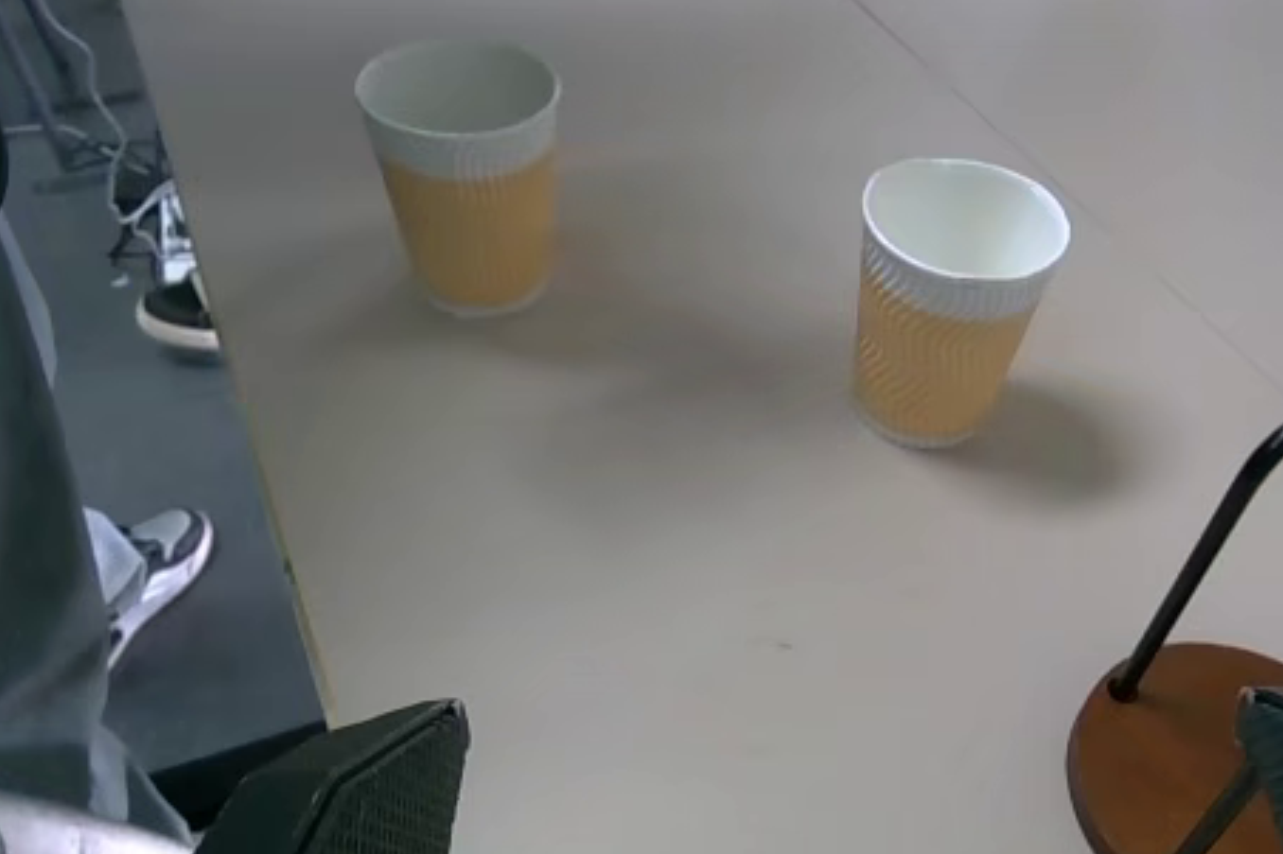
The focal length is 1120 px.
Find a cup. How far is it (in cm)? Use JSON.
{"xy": [447, 160], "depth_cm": 38.9}
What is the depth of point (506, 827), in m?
0.312
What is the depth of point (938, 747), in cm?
34.0
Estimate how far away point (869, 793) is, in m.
0.328
